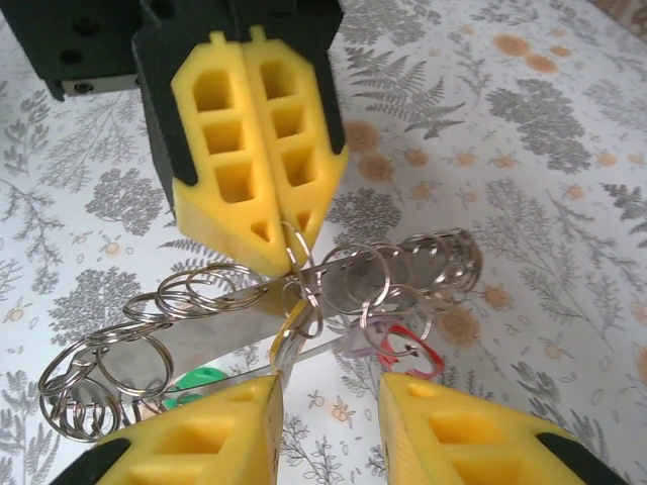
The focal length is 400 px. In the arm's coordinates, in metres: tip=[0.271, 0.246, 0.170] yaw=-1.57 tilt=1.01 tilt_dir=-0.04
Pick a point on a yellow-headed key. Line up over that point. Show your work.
Yellow-headed key: pixel (287, 338)
Spot straight below the gripper: (313, 453)
Gap right in the image ≈ -0.012 m
Gap up in the image ≈ 0.022 m
Image right, in the arm's axes = (cos(yaw), sin(yaw)) = (cos(-1.57), sin(-1.57)) = (0.001, -1.000)
Image up, in the arm's axes = (-sin(yaw), cos(yaw)) = (1.000, 0.001)
Move = gap right × image right + gap up × image up = -0.012 × (0.001, -1.000) + 0.022 × (1.000, 0.001) = (0.022, 0.012) m
New position = tip + move = (0.271, 0.246) + (0.022, 0.012) = (0.293, 0.258) m
Distance to move = √(0.022² + 0.012²) = 0.025 m
Lined up before the move (within 0.02 m)? 0.025 ≥ 0.02, so no
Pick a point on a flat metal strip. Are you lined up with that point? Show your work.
Flat metal strip: pixel (218, 338)
Spot straight below the gripper: (313, 453)
Gap right in the image ≈ -0.036 m
Gap up in the image ≈ 0.025 m
Image right, in the arm's axes = (cos(yaw), sin(yaw)) = (cos(-1.57), sin(-1.57)) = (0.001, -1.000)
Image up, in the arm's axes = (-sin(yaw), cos(yaw)) = (1.000, 0.001)
Move = gap right × image right + gap up × image up = -0.036 × (0.001, -1.000) + 0.025 × (1.000, 0.001) = (0.025, 0.036) m
New position = tip + move = (0.271, 0.246) + (0.025, 0.036) = (0.296, 0.282) m
Distance to move = √(0.025² + 0.036²) = 0.044 m
Lined up (within 0.02 m)? 0.044 ≥ 0.02, so no
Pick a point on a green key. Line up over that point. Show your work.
Green key: pixel (196, 382)
Spot straight below the gripper: (313, 453)
Gap right in the image ≈ -0.072 m
Gap up in the image ≈ 0.038 m
Image right, in the arm's axes = (cos(yaw), sin(yaw)) = (cos(-1.57), sin(-1.57)) = (0.001, -1.000)
Image up, in the arm's axes = (-sin(yaw), cos(yaw)) = (1.000, 0.001)
Move = gap right × image right + gap up × image up = -0.072 × (0.001, -1.000) + 0.038 × (1.000, 0.001) = (0.038, 0.072) m
New position = tip + move = (0.271, 0.246) + (0.038, 0.072) = (0.309, 0.318) m
Distance to move = √(0.038² + 0.072²) = 0.081 m
Lined up before the move (within 0.02 m)? 0.081 ≥ 0.02, so no
